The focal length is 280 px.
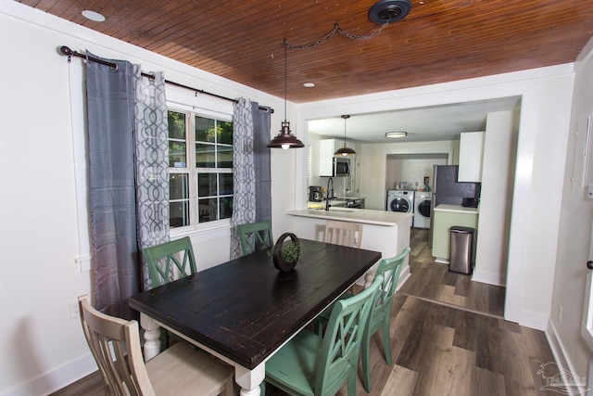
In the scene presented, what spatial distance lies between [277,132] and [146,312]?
8.87ft

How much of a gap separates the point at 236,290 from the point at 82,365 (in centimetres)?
134

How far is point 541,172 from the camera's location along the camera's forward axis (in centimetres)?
257

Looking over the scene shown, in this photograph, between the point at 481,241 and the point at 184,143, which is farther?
the point at 481,241

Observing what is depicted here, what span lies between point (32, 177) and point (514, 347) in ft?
12.4

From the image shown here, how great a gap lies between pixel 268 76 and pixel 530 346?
3.36 meters

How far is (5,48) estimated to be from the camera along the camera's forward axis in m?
1.61

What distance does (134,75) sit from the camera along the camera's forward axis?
82.0 inches

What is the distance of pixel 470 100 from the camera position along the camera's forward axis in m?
2.85

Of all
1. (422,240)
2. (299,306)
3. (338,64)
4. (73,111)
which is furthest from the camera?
(422,240)

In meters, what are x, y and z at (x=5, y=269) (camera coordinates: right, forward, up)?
(-1.71, 1.67, -0.42)

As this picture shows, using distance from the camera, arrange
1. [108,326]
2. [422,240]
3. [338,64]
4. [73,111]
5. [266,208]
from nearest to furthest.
[108,326] → [73,111] → [338,64] → [266,208] → [422,240]

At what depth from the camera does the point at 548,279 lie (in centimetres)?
260

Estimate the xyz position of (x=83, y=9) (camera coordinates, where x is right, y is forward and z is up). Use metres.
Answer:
(-1.27, 1.69, 1.12)

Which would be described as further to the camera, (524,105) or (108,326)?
(524,105)

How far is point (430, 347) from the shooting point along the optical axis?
2.35 metres

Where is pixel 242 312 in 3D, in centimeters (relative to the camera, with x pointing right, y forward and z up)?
(-28, 148, -59)

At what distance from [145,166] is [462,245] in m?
4.11

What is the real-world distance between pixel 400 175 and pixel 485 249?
470 centimetres

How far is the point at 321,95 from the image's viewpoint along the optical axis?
3523 mm

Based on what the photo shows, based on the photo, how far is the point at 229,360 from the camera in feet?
4.01

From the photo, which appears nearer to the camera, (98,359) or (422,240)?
(98,359)

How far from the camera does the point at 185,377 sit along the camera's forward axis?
1373 millimetres
